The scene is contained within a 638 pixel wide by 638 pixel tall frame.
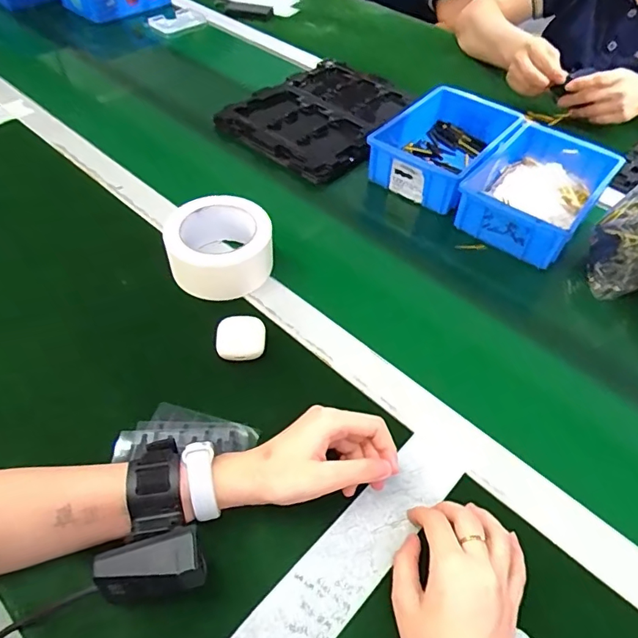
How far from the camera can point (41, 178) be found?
2.061ft

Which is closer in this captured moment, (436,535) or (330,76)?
(436,535)

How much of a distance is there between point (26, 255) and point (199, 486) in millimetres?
363

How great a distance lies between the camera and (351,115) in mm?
726

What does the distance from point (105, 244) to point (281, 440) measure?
13.34 inches

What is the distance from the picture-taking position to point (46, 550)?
0.342 metres

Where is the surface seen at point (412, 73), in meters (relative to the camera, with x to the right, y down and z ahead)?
(0.182, -0.476, 0.952)

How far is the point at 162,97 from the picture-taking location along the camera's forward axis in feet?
3.170

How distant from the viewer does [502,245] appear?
586 mm

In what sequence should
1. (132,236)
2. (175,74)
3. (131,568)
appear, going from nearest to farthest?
(131,568) < (132,236) < (175,74)

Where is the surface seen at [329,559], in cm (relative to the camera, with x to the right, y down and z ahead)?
(0.7, 17.8, 36.4)

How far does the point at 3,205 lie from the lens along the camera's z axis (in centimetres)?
59.4

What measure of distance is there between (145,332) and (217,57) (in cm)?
67.4

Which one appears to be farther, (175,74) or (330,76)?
(175,74)

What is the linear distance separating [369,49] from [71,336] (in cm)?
81.7

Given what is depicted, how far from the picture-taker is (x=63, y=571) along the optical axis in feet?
1.148

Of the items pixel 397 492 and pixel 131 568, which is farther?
pixel 397 492

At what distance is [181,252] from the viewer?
49.6 cm

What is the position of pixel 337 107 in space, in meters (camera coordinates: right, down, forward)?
(0.028, -0.326, 0.758)

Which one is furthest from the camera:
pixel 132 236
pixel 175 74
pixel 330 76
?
pixel 175 74

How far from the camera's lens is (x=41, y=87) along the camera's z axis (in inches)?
43.27

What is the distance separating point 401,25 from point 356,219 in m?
0.508

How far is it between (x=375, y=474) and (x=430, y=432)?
9.4 centimetres
